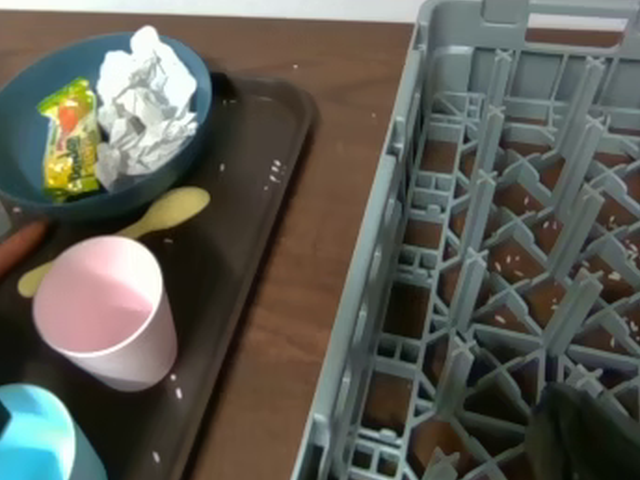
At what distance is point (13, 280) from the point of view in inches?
17.00

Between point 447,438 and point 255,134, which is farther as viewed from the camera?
point 255,134

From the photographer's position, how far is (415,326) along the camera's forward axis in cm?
39.4

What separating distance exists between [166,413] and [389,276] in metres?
0.165

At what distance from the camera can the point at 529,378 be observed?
37.0 cm

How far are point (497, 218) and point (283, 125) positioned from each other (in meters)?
0.186

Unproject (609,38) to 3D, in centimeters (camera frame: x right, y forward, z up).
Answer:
(20.3, 46.2, 14.5)

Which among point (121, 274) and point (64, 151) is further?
point (64, 151)

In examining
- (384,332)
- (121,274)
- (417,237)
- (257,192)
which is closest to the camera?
(121,274)

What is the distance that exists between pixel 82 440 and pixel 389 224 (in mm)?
210

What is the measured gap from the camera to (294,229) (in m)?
0.452

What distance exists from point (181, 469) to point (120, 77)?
11.88 inches

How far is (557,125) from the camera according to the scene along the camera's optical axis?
476mm

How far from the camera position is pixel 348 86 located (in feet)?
1.756

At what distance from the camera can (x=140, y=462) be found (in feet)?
1.170

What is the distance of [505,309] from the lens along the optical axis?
39.6cm

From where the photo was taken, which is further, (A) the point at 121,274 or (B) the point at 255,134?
(B) the point at 255,134

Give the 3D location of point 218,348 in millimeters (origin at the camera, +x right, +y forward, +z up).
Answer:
(-68, 395, -72)

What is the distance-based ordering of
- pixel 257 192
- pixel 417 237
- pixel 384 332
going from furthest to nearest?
pixel 257 192
pixel 417 237
pixel 384 332

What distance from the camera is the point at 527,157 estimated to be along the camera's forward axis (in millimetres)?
448

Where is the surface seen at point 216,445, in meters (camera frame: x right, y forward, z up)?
(-0.063, 0.364, -0.124)

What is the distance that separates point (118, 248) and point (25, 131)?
0.756ft

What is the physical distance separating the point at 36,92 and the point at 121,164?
0.142 metres
